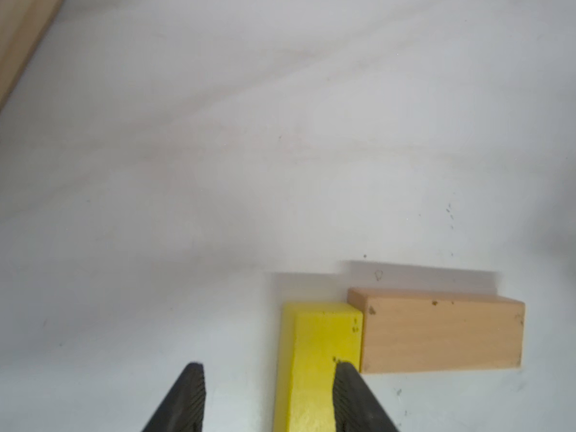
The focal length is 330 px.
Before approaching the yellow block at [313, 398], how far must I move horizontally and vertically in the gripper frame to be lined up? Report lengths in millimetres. Right 16 mm, down 27 mm.
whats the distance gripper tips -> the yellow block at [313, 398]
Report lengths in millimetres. ~34 mm.
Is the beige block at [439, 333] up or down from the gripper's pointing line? Down.
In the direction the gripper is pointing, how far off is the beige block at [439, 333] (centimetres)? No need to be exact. ~4 cm.
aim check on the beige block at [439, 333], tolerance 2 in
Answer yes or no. No.
